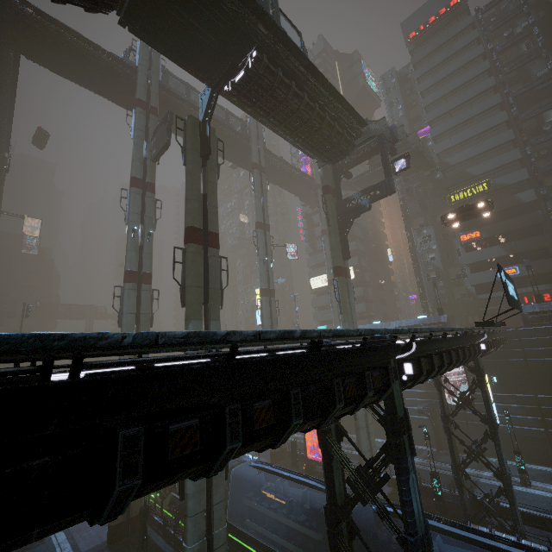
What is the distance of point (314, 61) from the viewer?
226ft

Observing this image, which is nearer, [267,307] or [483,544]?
[483,544]

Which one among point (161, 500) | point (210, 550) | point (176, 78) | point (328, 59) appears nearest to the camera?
point (210, 550)

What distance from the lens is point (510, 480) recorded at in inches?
634

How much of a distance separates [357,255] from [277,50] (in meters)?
41.7

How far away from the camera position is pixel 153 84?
96.6ft

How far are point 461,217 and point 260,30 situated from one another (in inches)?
961

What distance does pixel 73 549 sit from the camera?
1841cm

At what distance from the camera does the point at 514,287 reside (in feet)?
56.3

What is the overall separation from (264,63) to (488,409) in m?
25.1

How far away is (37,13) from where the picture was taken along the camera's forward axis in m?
24.3

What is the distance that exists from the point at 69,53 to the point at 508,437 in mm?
56220

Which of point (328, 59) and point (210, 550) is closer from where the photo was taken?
point (210, 550)

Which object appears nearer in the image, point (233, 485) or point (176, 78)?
point (233, 485)

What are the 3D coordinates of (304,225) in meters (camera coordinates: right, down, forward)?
(6.59, -11.51, 62.94)

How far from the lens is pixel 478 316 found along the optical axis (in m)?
39.4

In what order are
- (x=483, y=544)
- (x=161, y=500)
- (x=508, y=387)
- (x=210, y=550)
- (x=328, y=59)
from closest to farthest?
(x=483, y=544)
(x=210, y=550)
(x=161, y=500)
(x=508, y=387)
(x=328, y=59)

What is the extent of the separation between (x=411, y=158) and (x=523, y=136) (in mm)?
13191

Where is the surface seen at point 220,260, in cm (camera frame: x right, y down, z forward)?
(-353, -96, 1750)

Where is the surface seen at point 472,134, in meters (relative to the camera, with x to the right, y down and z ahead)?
(28.37, -20.39, 39.91)

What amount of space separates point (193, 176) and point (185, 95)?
2440 centimetres

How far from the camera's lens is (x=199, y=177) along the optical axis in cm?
1756

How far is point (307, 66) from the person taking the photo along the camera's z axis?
1853cm
